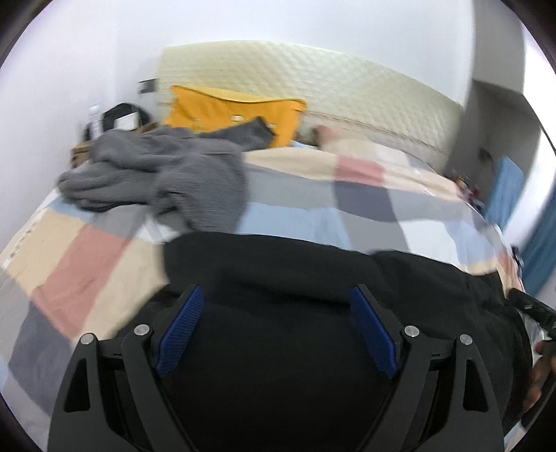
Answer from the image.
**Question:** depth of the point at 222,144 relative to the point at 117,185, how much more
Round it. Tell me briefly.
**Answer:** 0.11 m.

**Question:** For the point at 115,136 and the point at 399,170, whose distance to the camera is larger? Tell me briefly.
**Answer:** The point at 399,170 is the farther one.

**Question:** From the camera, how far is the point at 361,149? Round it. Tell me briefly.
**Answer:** Maybe 0.76 m.

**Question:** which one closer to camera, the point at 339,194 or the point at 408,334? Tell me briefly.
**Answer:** The point at 408,334, it seems.

